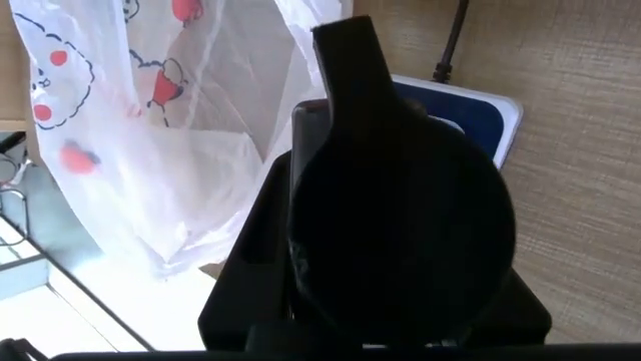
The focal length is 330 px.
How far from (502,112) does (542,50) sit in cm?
7.5

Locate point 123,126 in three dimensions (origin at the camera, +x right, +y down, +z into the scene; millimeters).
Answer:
(-169, -45, 278)

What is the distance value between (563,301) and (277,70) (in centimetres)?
24.5

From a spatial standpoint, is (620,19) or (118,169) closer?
(620,19)

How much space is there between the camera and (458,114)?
142 millimetres

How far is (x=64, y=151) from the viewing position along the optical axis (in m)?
0.251

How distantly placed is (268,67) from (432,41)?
12.9cm

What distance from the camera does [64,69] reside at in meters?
0.229

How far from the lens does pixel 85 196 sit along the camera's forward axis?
25.5cm

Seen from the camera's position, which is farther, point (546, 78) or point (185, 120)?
point (185, 120)

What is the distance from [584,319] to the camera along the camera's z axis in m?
0.181

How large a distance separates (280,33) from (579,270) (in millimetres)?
251

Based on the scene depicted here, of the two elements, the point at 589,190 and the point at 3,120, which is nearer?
the point at 589,190

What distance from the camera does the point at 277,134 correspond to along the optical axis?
10.63 inches

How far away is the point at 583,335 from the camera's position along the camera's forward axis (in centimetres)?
18.2

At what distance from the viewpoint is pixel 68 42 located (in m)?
0.221

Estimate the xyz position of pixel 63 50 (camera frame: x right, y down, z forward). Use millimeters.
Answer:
(-177, -88, 222)
